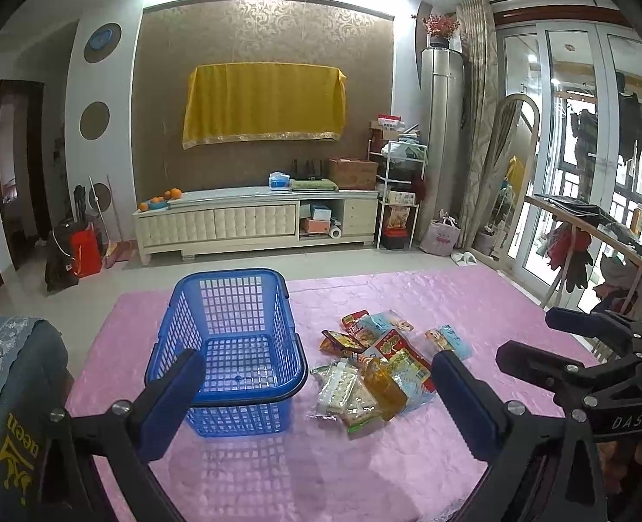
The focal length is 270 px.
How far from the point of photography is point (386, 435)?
27.0 centimetres

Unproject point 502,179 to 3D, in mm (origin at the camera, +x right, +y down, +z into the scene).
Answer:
(1469, -676, 1737)

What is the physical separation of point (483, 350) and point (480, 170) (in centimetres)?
167.3

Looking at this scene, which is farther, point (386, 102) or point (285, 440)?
point (386, 102)

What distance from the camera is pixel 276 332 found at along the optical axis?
0.390 metres

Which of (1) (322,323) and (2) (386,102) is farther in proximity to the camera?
(2) (386,102)

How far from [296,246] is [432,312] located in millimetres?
1203

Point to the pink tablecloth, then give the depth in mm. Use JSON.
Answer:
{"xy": [312, 468], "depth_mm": 229}

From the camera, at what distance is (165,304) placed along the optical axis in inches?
18.76

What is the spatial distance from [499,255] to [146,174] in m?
2.550

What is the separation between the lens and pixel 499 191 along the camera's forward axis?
1906 millimetres

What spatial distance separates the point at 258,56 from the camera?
4.242 ft

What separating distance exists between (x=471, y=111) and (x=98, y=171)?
8.619ft

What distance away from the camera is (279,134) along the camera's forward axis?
153.0cm

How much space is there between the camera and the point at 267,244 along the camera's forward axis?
5.180 ft

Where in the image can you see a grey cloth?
[7,394]

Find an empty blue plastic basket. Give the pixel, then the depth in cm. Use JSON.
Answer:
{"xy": [229, 345], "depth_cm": 39.9}

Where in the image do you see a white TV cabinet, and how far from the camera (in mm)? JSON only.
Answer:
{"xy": [257, 223], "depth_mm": 1517}

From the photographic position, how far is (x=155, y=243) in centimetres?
137.3

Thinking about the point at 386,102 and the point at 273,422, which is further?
the point at 386,102

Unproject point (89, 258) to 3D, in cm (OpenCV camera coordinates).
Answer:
(-145.6, -3.4, 121.9)
